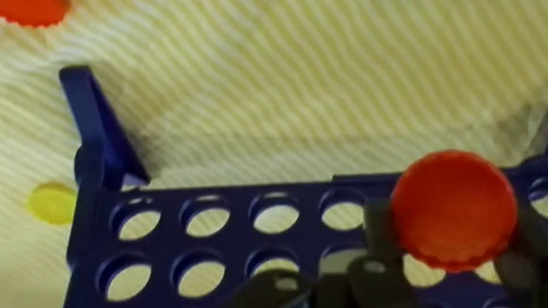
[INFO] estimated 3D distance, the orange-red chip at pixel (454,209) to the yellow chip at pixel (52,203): 30.3 centimetres
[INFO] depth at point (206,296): 28.1 centimetres
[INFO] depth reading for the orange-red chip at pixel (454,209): 14.2 centimetres
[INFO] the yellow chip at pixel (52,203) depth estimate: 38.6 centimetres
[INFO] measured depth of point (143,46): 30.0 centimetres
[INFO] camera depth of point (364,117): 32.3 centimetres
